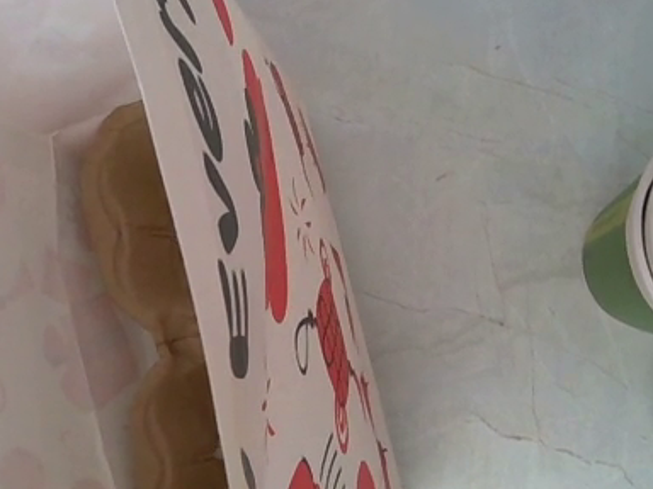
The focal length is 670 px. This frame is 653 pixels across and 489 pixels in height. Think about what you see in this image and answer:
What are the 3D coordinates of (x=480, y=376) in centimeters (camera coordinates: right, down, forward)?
(7.3, 6.3, 32.6)

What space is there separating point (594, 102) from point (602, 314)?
100 millimetres

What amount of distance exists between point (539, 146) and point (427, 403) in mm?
134

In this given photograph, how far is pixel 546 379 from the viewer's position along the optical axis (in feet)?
1.062

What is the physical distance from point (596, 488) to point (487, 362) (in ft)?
0.245

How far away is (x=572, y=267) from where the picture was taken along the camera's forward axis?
0.329m

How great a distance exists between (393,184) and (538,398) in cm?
12.3

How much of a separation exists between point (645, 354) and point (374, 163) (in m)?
0.153

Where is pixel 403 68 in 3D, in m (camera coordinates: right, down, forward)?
(0.037, -0.087, 0.346)

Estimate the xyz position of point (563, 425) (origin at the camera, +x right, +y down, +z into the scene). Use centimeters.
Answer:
(11.0, 8.5, 32.1)

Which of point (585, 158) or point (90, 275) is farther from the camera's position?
point (585, 158)

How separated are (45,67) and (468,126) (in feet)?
0.669

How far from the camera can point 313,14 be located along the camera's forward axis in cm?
35.2

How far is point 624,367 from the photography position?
0.322 metres

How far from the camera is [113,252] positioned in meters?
0.259

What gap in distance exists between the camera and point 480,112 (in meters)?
0.340

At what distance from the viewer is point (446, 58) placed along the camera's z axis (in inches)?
13.56

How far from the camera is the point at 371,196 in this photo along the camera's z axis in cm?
34.0

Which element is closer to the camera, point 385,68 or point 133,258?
point 133,258

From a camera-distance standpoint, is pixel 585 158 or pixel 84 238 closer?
pixel 84 238

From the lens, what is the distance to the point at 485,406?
32.5cm
